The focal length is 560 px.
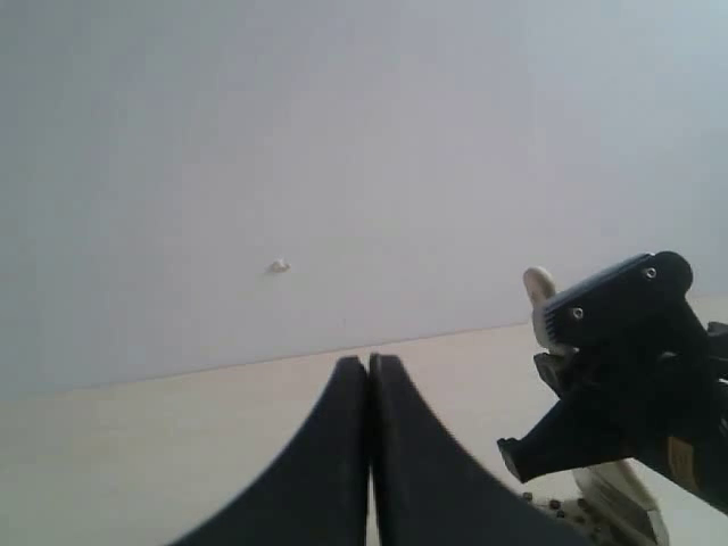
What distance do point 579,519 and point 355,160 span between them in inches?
17.29

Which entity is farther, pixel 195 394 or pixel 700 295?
pixel 700 295

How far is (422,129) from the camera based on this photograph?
698 mm

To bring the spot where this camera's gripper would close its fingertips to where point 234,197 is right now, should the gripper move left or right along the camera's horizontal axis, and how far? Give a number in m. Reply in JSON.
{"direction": "left", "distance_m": 0.151}

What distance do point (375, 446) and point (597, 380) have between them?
18.7 cm

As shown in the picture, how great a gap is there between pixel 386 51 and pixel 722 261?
2.110ft

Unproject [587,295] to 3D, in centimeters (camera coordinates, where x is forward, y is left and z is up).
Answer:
(24.6, -9.9, -2.1)

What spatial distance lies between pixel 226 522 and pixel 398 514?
19mm

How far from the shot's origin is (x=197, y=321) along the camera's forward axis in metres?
0.691

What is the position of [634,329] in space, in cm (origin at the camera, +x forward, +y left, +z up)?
(24.2, -11.7, -3.5)

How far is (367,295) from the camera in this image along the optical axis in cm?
74.3

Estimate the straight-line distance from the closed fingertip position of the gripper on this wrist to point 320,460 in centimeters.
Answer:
4.2

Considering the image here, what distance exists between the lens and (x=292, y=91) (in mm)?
643

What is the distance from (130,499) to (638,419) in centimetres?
41.5

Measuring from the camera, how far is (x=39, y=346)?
649mm

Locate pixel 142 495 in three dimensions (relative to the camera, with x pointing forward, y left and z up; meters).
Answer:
(0.483, 0.187, -0.211)

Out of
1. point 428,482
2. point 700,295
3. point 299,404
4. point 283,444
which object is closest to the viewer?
point 428,482

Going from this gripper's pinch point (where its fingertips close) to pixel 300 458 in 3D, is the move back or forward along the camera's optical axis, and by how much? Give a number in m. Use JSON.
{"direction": "back", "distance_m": 0.041}

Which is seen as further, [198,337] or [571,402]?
[198,337]

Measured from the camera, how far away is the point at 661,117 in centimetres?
78.6

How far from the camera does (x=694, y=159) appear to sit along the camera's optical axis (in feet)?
2.700

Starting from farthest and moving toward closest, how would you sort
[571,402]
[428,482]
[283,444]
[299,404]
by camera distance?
[299,404] > [283,444] > [571,402] > [428,482]

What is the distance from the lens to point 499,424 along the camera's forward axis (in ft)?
1.872

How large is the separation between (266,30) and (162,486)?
1.539 ft

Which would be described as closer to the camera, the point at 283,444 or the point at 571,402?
the point at 571,402

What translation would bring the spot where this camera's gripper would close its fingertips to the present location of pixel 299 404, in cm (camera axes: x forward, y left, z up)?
(50.3, 7.0, -14.2)

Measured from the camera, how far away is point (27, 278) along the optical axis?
0.625 m
